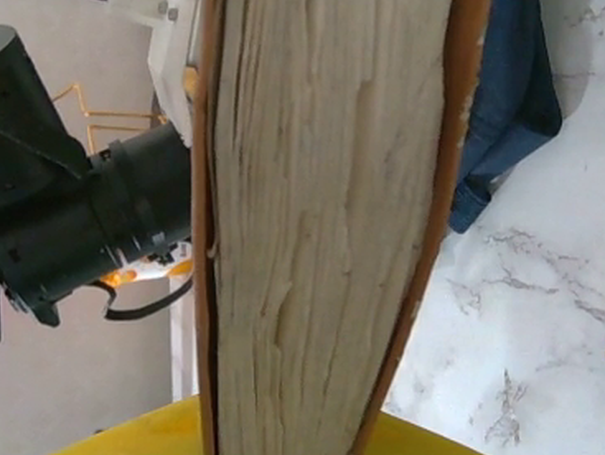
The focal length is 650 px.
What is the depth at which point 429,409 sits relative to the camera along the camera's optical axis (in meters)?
0.384

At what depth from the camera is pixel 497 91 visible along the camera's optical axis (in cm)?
29.2

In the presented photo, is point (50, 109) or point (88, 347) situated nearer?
point (50, 109)

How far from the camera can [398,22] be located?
0.052m

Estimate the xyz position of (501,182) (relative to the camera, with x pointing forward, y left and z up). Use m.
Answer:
(0.331, -0.100, 0.023)

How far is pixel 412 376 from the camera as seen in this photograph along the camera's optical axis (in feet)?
1.306

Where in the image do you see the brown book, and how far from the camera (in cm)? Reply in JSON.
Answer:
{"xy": [322, 160], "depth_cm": 5.4}

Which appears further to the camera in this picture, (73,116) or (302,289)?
(73,116)

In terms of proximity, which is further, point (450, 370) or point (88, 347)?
point (88, 347)

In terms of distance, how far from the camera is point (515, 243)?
32.4cm

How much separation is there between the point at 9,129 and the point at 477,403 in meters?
0.265

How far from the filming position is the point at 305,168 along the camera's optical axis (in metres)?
0.054

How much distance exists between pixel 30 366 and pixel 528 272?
2.254 feet

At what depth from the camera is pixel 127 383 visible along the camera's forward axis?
87.0 cm

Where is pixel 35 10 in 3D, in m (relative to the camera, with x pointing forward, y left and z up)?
(0.871, 0.374, 0.304)

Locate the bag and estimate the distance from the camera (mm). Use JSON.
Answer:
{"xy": [520, 96], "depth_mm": 296}

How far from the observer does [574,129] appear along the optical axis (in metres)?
0.292

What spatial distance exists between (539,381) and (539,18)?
0.169 m

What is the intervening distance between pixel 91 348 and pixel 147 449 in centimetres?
82.9
